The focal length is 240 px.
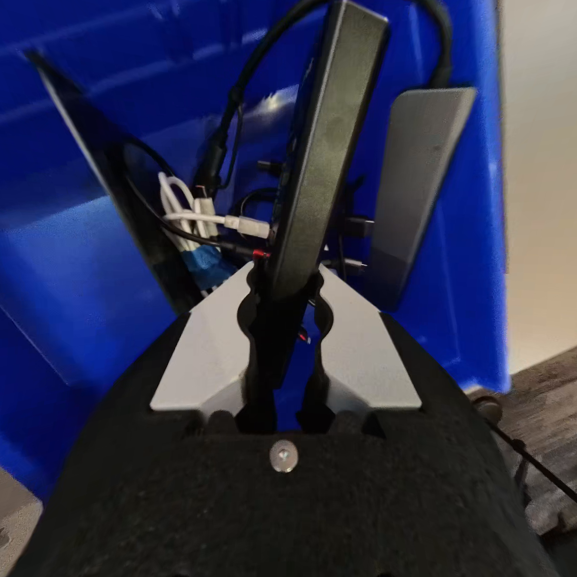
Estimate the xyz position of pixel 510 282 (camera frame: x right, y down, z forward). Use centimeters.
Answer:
(22.3, -0.6, 24.3)

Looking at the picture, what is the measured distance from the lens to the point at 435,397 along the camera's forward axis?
2.53 inches

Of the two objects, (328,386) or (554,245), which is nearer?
(328,386)

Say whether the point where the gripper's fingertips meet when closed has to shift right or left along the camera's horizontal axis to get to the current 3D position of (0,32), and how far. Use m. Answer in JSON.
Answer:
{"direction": "left", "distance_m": 0.085}

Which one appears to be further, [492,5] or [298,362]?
[298,362]

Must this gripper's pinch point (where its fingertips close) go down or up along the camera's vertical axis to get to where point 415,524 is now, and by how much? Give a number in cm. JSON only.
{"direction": "down", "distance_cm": 5.5}

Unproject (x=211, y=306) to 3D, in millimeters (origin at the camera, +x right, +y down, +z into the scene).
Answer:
(-31, 7, 97)

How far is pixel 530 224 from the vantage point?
228mm

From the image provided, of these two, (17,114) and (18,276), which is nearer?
(17,114)

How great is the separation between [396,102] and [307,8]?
0.158ft

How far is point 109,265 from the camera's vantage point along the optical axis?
0.170 metres

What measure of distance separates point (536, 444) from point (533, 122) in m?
2.142

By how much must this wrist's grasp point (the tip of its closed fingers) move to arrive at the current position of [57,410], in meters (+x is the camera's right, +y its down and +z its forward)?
(-0.166, 0.103, 0.022)

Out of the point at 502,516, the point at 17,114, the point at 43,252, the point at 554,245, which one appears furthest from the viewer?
the point at 554,245

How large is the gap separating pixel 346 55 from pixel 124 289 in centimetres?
18.6

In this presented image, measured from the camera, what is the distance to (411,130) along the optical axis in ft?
0.344

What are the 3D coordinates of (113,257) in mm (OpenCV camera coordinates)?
(-123, -22, 169)

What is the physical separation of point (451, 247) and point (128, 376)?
0.490 ft

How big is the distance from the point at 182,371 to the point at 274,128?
166 millimetres

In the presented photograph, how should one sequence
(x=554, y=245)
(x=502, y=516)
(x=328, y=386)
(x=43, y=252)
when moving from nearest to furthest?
(x=502, y=516) → (x=328, y=386) → (x=43, y=252) → (x=554, y=245)

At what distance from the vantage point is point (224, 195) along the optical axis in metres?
0.172

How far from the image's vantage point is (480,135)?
95mm

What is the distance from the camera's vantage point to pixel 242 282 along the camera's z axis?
4.38 inches

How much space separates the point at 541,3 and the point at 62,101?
31.3 cm

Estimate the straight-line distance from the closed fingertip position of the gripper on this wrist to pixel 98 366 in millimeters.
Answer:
170

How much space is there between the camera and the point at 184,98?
0.131 metres

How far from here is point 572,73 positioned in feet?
0.639
